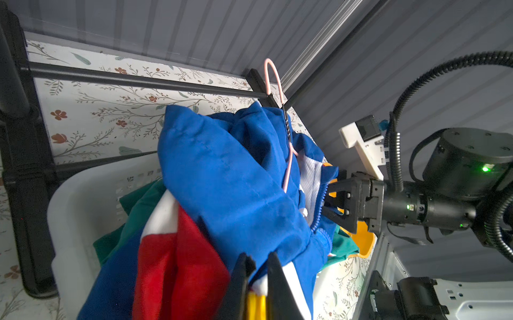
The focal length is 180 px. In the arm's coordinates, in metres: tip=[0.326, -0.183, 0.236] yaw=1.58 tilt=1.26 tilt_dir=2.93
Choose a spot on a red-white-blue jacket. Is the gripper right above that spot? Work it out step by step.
Red-white-blue jacket: at (222, 171)
Going straight down, the gripper lands at: (160, 300)
Gap right in the picture ≈ -0.022 m (measured in the arm's xy plane; from this camera angle, the point appears right of the landing spot)
Gap up in the picture ≈ 0.054 m
Picture right, in the arm's axes = (cos(yaw), sin(yaw)) = (cos(1.58), sin(1.58)) = (-0.009, 1.000)
Picture up, in the arm's axes = (-sin(yaw), cos(yaw)) = (-1.000, -0.009)
Move = gap right × picture right + gap up × picture up = -0.022 × (-0.009, 1.000) + 0.054 × (-1.000, -0.009) = (-0.054, -0.022) m
Target = tip + move = (0.326, -0.183) + (-0.054, -0.022) = (0.272, -0.205) m
Length of the move = √((-0.054)² + (-0.022)²) = 0.058 m
Lined up (within 0.02 m)? 0.058 ≥ 0.02, so no
